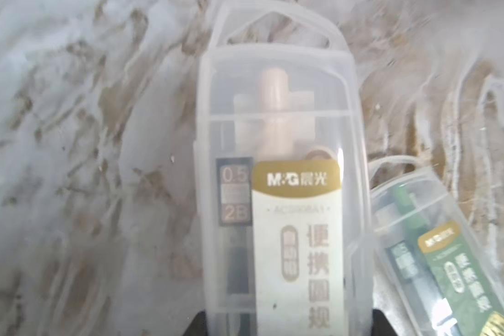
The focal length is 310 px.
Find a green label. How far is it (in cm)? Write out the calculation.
Position in the image: (478, 310)
Edge pixels: (457, 321), (499, 301)
Apparent span = sqrt((499 - 457)**2 + (321 - 301)**2) = 47 px
Real span ~ 2.2 cm
Distance = focal length * real span / apparent span = 310 * 2.2 / 47 = 14.5 cm
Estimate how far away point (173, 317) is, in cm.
14.7
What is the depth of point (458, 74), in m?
0.183
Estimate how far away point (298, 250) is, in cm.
7.3
